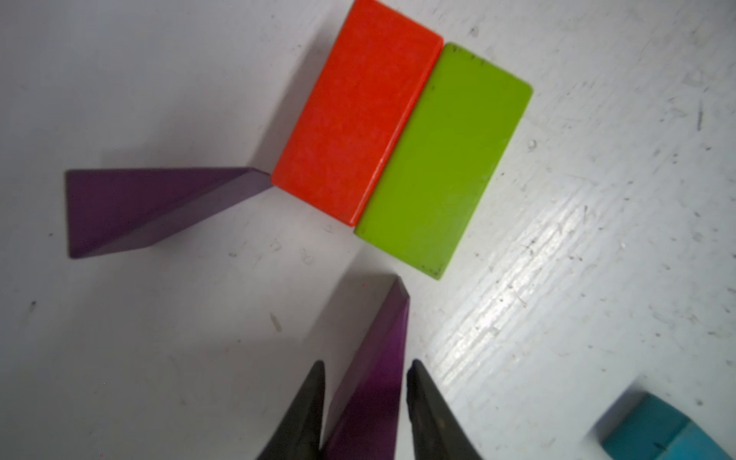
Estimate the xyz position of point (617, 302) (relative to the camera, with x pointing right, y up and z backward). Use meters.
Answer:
(0.103, -0.030, -0.105)

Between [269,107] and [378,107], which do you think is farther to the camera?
[269,107]

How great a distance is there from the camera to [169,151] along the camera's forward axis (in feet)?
0.35

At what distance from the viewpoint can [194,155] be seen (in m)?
0.11

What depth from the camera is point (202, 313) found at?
10.9 cm

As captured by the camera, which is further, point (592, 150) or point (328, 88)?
point (592, 150)

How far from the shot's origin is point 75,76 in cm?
10.7

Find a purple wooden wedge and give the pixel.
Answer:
(374, 351)

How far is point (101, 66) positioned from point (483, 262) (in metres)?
0.17

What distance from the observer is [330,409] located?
0.329ft

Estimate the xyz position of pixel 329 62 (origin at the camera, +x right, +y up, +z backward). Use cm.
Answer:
(-1.1, 4.5, -7.6)

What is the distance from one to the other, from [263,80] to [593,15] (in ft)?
0.44

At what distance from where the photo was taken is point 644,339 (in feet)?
0.35

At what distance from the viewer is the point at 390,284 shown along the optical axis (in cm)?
10.7

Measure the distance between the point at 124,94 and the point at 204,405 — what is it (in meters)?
0.13

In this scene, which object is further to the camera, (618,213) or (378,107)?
(618,213)

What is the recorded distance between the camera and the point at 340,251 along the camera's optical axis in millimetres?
107

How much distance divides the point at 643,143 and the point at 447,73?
9.2 centimetres
